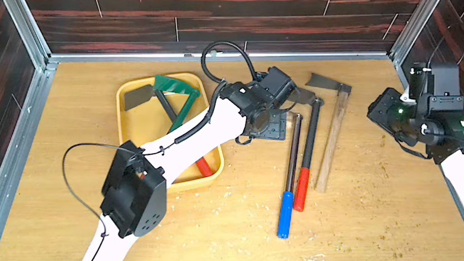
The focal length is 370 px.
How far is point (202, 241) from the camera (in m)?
0.863
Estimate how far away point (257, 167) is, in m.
0.984
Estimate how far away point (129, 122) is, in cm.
106.8
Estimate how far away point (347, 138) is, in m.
1.040
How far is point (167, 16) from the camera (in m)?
1.132
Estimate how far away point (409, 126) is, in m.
0.592
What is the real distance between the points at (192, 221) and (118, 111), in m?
0.349
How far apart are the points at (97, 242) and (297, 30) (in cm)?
88.4
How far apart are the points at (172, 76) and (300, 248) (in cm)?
56.7
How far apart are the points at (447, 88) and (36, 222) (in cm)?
88.8
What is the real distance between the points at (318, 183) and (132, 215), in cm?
55.5
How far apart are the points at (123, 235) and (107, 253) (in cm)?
5.9
